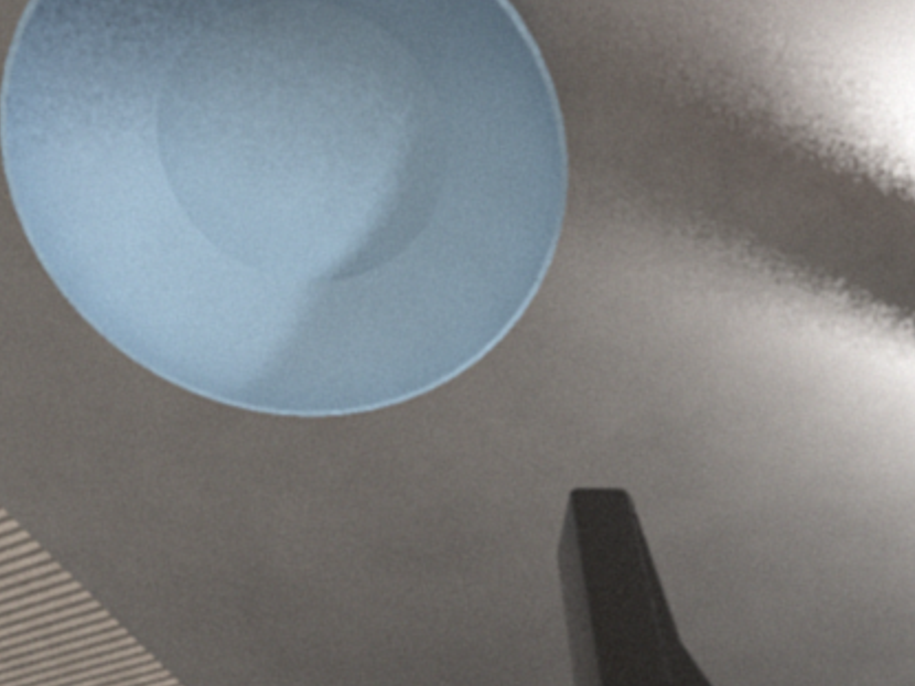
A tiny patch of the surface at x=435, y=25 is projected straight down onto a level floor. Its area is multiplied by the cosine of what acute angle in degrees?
34

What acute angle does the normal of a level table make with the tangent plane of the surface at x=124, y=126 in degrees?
58

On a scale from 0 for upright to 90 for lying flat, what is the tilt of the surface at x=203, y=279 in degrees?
57

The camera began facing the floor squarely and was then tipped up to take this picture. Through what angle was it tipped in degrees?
34

